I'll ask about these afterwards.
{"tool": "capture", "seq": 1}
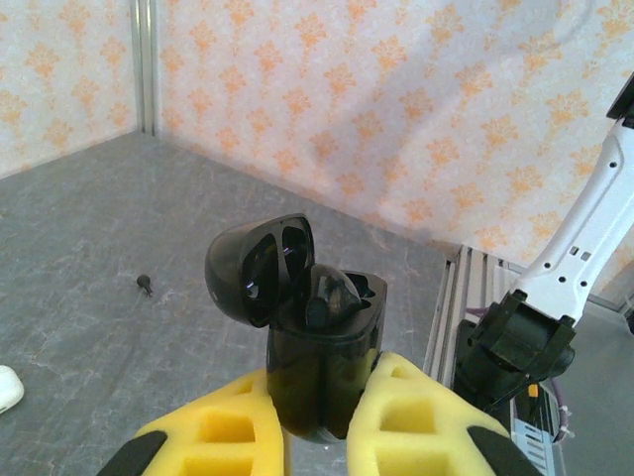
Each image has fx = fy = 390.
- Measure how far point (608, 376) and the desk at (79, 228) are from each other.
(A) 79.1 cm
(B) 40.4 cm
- A
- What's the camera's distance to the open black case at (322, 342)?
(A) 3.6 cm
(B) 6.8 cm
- B
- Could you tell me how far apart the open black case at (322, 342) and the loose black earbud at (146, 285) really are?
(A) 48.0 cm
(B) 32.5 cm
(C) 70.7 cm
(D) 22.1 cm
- A
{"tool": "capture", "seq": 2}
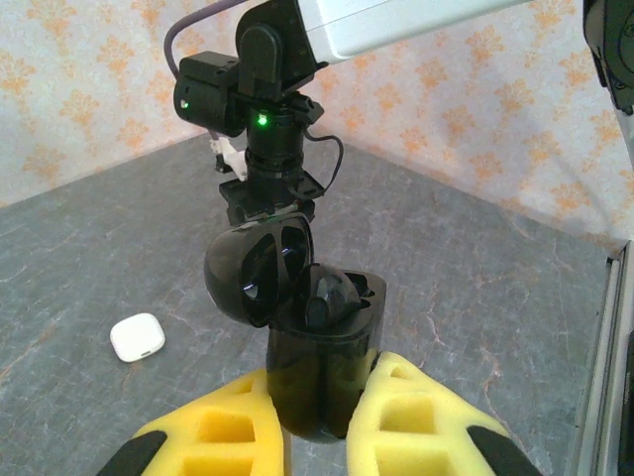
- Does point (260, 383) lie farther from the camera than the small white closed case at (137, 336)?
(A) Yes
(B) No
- B
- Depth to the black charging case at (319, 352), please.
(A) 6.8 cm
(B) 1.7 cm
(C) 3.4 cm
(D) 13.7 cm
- A
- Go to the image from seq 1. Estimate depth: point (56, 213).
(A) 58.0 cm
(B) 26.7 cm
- A
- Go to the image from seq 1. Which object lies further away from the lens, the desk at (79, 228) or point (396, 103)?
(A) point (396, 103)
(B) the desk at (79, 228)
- A
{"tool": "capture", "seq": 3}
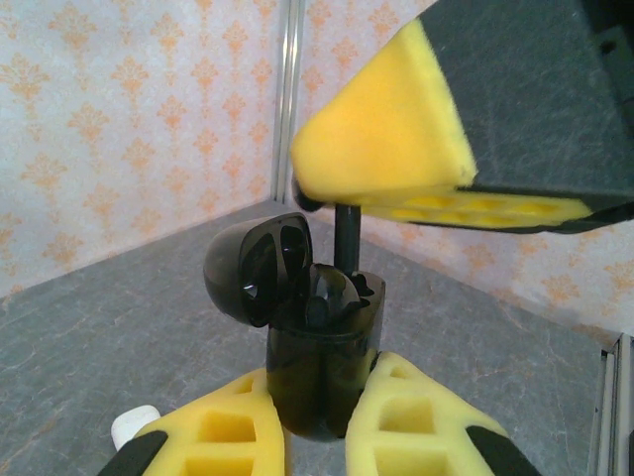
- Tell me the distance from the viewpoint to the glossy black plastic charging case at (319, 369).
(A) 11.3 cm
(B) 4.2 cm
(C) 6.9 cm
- C
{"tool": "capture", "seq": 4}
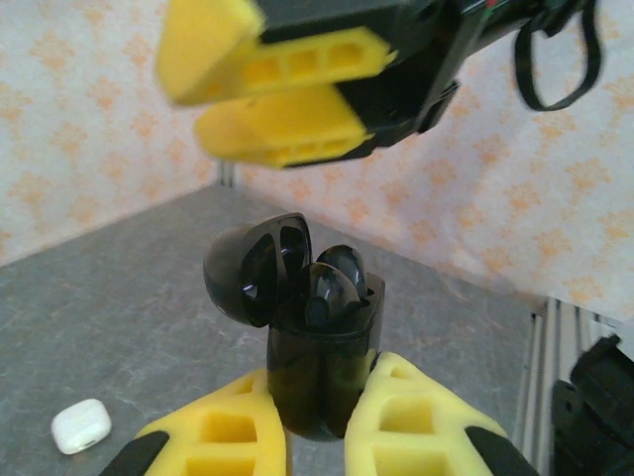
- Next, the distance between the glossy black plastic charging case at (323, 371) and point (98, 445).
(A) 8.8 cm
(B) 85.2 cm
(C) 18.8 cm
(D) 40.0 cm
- D
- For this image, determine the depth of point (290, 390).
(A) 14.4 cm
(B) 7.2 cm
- B
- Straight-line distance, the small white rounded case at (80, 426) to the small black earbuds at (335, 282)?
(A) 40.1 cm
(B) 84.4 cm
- A
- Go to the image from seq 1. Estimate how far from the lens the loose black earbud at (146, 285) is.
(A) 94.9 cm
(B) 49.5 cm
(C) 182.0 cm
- B
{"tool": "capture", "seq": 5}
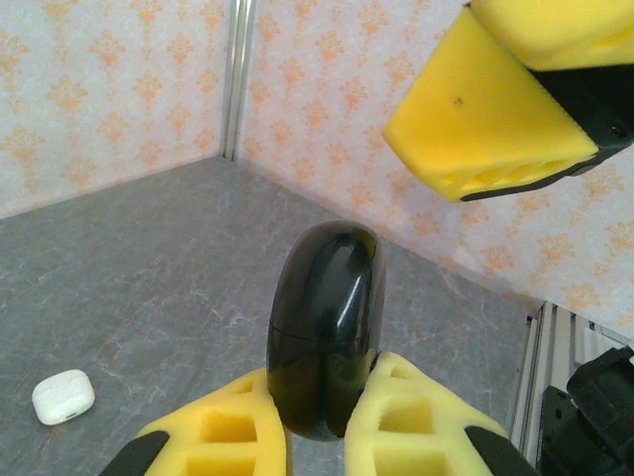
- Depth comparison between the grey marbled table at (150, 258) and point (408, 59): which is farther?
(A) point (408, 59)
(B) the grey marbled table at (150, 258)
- A
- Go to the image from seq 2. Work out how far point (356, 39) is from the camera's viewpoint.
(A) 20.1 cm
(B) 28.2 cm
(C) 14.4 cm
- B
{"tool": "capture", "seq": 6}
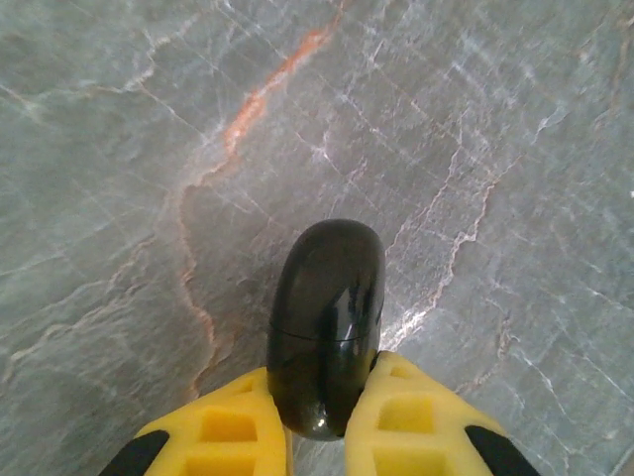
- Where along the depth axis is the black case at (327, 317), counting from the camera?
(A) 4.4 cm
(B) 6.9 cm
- B
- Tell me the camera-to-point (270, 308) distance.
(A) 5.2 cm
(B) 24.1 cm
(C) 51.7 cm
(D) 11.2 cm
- D
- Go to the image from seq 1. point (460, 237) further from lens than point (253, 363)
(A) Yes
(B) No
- A
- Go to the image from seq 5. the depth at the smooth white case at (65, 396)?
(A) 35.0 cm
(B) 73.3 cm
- A
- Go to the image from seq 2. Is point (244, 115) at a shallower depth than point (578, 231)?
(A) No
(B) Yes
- B
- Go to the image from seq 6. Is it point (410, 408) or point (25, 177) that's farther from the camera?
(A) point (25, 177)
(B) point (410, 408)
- A
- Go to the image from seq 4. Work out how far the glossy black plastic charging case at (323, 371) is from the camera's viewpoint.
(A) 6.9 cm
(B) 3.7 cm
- A
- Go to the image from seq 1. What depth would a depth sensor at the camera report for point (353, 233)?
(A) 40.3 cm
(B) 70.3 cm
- B
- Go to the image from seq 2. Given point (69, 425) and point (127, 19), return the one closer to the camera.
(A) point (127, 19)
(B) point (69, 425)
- B
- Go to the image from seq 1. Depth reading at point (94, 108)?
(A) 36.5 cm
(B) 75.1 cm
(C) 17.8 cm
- B
